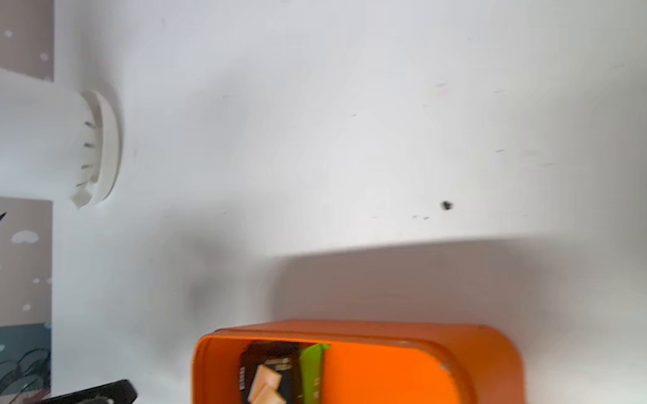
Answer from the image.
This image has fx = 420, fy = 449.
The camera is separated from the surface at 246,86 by 34.8 centimetres.
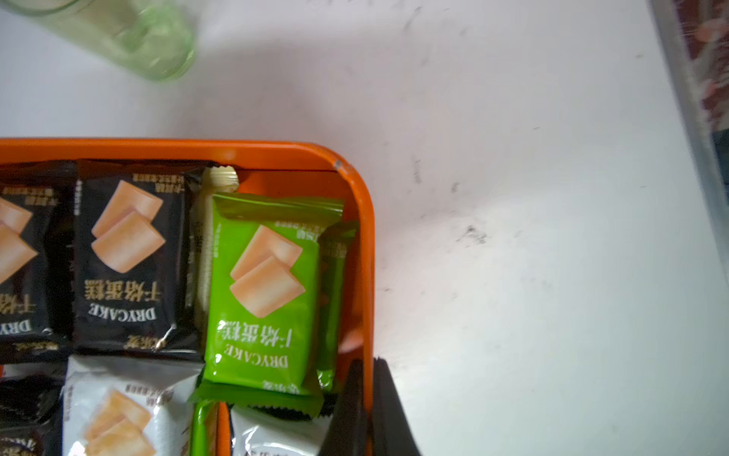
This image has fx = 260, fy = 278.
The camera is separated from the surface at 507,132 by 20.6 centimetres.
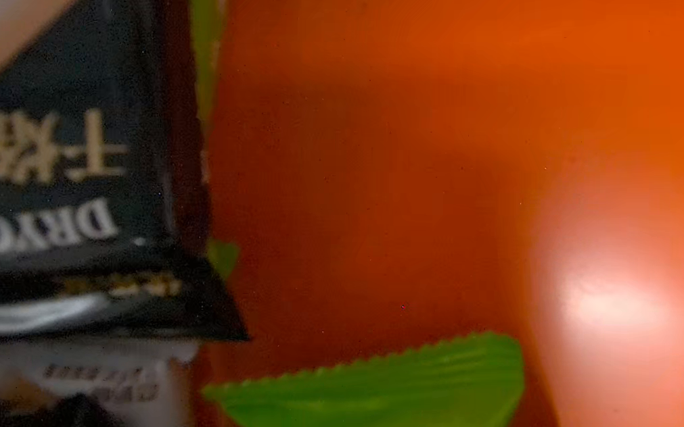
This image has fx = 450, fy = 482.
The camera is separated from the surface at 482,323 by 8.3 centimetres.
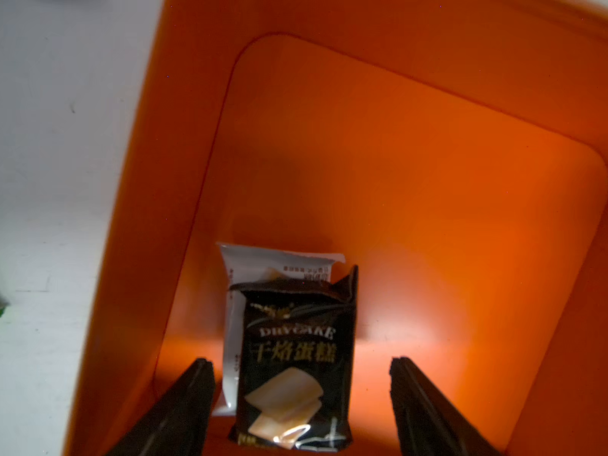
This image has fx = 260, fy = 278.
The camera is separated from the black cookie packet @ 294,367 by 9.6 centimetres.
